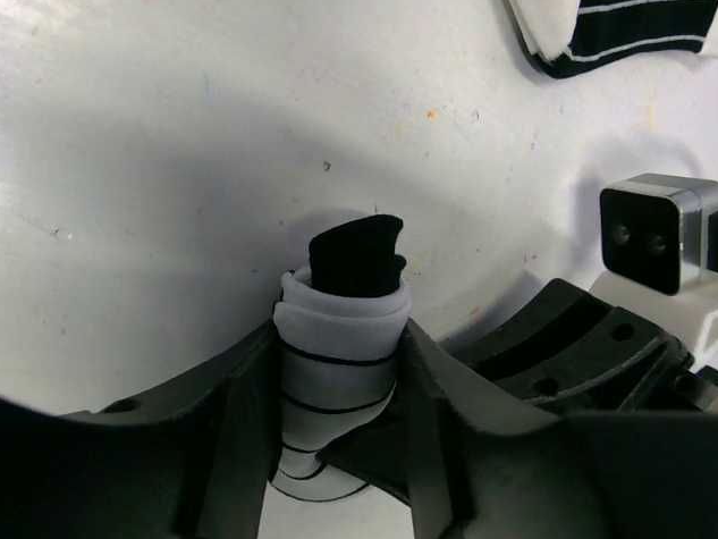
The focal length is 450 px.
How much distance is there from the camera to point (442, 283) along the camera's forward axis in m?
0.187

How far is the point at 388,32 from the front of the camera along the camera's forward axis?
0.136 meters

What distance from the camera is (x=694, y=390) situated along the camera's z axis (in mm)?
145

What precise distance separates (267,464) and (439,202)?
0.110 metres

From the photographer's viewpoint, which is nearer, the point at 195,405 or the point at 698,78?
the point at 195,405

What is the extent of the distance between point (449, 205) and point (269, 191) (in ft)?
0.244

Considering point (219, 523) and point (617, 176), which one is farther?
point (617, 176)

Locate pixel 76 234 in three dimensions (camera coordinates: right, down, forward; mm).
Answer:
(-71, -9, 111)

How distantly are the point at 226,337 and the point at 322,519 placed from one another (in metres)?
0.112

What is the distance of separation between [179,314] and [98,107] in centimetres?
6.0

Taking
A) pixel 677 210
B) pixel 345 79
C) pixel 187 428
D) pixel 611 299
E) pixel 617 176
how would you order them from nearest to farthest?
1. pixel 187 428
2. pixel 345 79
3. pixel 677 210
4. pixel 611 299
5. pixel 617 176

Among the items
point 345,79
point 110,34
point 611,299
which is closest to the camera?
point 110,34

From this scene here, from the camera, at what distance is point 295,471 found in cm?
15.0

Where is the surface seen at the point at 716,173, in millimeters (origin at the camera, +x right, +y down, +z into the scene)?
(232, -63, 287)

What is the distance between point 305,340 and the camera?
0.125m

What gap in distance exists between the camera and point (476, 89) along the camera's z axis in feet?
0.528

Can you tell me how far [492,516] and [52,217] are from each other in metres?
0.114

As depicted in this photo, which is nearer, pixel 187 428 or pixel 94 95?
pixel 187 428

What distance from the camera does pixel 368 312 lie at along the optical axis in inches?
4.84

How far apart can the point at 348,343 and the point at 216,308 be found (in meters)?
0.044

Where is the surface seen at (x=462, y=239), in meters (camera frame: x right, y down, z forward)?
(0.043, -0.012, 0.184)

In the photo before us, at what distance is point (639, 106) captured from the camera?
0.217 m

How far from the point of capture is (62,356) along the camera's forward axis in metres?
0.119
